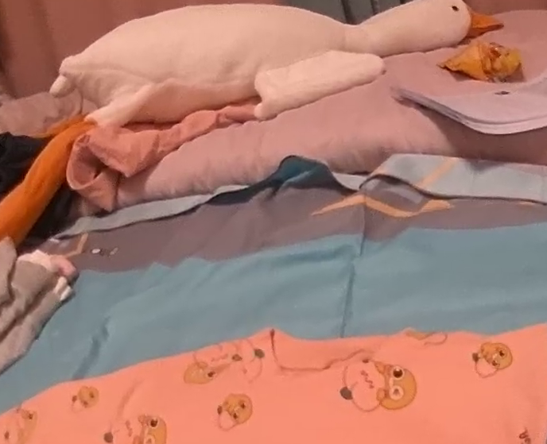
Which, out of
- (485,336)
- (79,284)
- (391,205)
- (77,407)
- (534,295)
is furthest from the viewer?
(79,284)

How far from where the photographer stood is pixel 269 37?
803 mm

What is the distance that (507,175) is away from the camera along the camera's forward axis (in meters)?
0.502

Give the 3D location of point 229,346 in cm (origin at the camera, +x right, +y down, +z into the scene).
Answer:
(-3.6, 9.7, 38.0)

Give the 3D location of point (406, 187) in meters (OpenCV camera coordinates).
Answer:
(0.141, -0.039, 0.518)

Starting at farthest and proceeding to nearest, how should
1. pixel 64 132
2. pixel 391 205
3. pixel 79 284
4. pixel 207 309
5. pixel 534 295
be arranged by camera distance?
pixel 64 132
pixel 79 284
pixel 391 205
pixel 207 309
pixel 534 295

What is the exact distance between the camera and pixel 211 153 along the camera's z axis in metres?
0.686

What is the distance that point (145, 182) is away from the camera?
718 mm

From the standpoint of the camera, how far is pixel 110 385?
1.255ft

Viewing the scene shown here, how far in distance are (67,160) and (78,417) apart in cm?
47.3

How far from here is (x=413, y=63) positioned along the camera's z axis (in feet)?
2.701

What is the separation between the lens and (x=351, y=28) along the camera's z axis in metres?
0.927

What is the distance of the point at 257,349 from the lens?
369mm

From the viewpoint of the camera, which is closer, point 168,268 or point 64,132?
point 168,268

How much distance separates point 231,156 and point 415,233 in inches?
11.91

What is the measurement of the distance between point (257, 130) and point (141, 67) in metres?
0.254

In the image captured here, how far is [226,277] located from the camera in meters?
0.469

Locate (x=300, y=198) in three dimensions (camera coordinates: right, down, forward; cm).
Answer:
(3.1, -2.6, 56.4)

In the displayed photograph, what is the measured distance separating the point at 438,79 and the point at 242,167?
0.338m

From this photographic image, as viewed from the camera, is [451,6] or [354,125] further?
[451,6]

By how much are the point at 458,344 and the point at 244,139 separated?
0.462 m

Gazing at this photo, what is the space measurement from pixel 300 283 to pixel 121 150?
0.390 m
